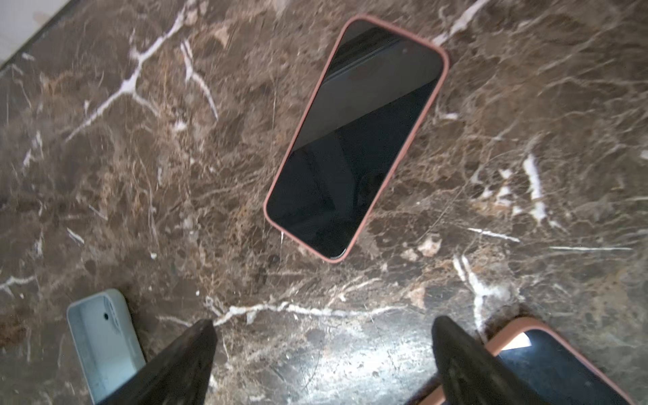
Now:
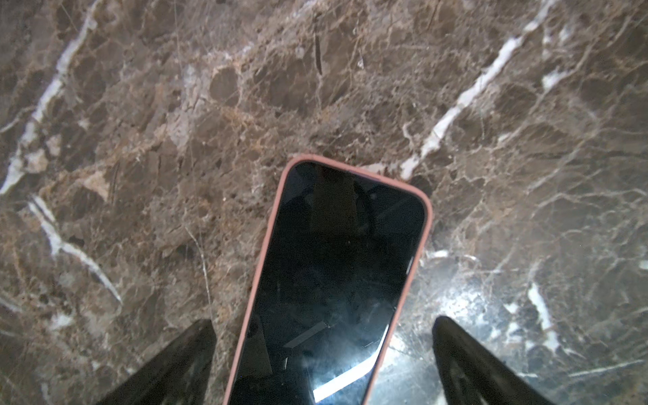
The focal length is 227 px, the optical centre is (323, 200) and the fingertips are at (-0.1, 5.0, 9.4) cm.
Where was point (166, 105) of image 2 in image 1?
out of view
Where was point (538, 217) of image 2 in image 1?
[544, 95]
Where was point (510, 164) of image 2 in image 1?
[526, 47]
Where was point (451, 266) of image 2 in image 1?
[458, 128]
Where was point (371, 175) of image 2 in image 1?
[405, 34]
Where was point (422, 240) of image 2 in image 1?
[435, 89]
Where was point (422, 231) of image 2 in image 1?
[437, 80]
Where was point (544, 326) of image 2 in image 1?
[533, 196]
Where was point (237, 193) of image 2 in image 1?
[308, 50]
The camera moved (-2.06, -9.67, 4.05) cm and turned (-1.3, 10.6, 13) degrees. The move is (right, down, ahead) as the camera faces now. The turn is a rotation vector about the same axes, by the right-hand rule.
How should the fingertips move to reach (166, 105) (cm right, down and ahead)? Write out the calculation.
Match in image 1: out of view, so can't triangulate
Estimated depth ~ 11.6 cm
Right of the camera ~ -8.1 cm
Down from the camera ~ -4.5 cm
From the fingertips = (right, down, depth) - fingertips = (-8.1, -4.5, 11.6) - (-0.1, 5.0, 9.4) = (-8.0, -9.5, 2.2) cm
Between the fingers? no
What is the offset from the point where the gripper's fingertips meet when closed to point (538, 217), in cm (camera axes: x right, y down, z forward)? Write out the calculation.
Match in image 1: (544, 95)
Lens distortion: small
With the camera's turn undone = (544, 95) rotated by (1.3, -10.6, -13) degrees = (452, 66)
Parallax in y = 66 - 217 = -151 px
Pixels from centre = 66 - 200 = -134 px
Depth = (focal length * move down - pixels from centre * move ahead) / parallax = (227 * (-9.67) - (-134) * 4.05) / (-151) = (-2195.09 - (-542.7)) / (-151) = -1652.39 / (-151) = 10.9 cm
Right of the camera = (x - centre x) * depth / focal length = (538 - 323) * 10.9 / 227 = 10.3 cm
Down from the camera = (y - centre y) * depth / focal length = (217 - 200) * 10.9 / 227 = 0.8 cm
From the fingertips = (right, down, depth) - fingertips = (10.3, 0.8, 10.9) - (-0.1, 5.0, 9.4) = (10.4, -4.2, 1.5) cm
Between the fingers? no
